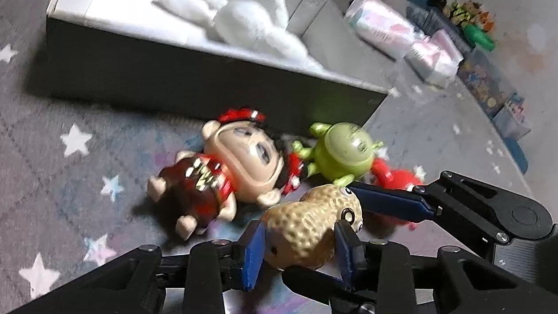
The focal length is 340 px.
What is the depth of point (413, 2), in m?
2.185
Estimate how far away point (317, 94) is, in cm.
26.5
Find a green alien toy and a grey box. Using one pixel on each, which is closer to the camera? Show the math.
Green alien toy: pixel (343, 152), depth ≈ 25.5 cm
Grey box: pixel (114, 47), depth ≈ 18.2 cm
Comparison: 18.2 < 25.5
Closer: grey box
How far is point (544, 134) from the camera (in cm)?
169.3
